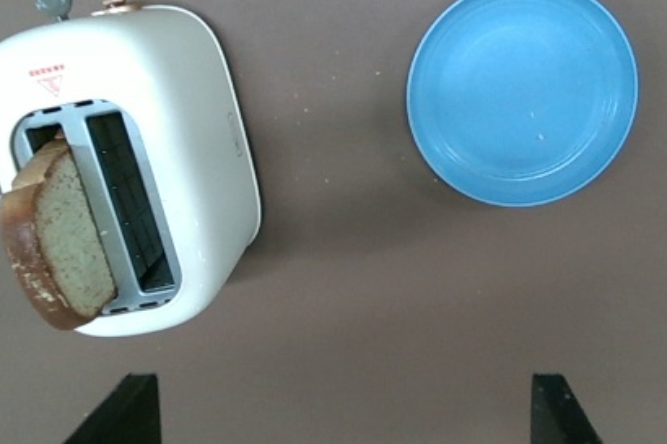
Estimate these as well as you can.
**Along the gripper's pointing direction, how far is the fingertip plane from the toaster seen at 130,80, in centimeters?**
Approximately 24.5 centimeters

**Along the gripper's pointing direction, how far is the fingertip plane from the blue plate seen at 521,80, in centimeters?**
Approximately 39.7 centimeters

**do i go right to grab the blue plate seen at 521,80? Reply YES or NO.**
YES

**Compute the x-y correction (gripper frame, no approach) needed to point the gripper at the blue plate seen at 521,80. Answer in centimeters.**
12.7 centimeters right, then 8.7 centimeters up

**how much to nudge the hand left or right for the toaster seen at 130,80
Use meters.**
0.154 meters left

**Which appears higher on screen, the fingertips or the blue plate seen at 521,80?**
The blue plate seen at 521,80

